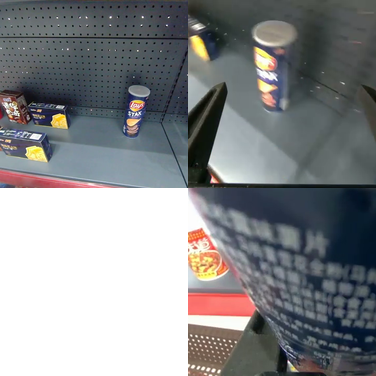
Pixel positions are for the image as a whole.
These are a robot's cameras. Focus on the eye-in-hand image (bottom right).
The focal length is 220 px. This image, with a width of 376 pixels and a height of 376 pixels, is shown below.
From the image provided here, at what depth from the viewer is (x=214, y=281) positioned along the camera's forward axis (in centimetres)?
43.7

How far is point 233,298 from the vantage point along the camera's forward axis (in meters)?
0.397

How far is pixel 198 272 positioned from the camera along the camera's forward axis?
435mm

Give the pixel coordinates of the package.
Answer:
[355,258]

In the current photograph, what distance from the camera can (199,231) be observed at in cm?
37.4

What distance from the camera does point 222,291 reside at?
409mm

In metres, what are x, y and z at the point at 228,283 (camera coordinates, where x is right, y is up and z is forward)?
(-0.097, -0.003, 0.418)

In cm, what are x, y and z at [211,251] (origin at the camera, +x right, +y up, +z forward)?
(-12.1, 5.4, 40.2)

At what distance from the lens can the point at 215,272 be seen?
1.422ft

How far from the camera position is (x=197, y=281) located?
45.0 centimetres

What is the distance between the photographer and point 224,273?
44.2 cm
